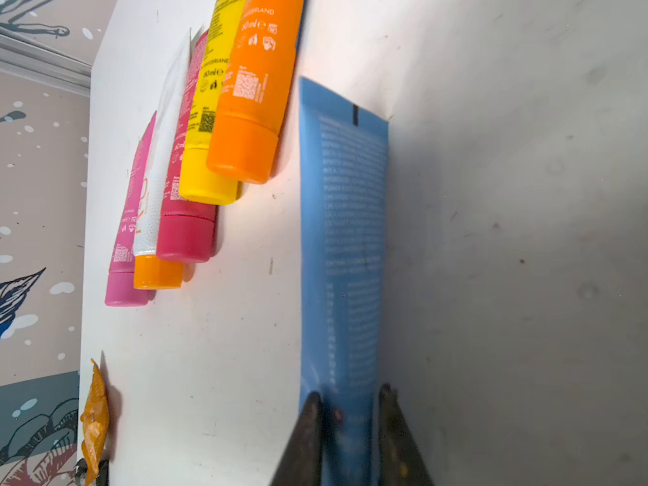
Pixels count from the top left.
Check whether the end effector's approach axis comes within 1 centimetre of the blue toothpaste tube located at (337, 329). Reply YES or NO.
NO

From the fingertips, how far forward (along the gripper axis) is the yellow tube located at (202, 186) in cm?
Roughly 8.8 centimetres.

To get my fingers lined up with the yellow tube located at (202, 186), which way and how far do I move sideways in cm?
7.2 centimetres left, approximately.

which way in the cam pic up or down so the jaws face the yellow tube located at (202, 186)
Up from the camera's view.

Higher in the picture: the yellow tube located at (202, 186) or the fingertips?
In the picture, the yellow tube located at (202, 186) appears higher than the fingertips.

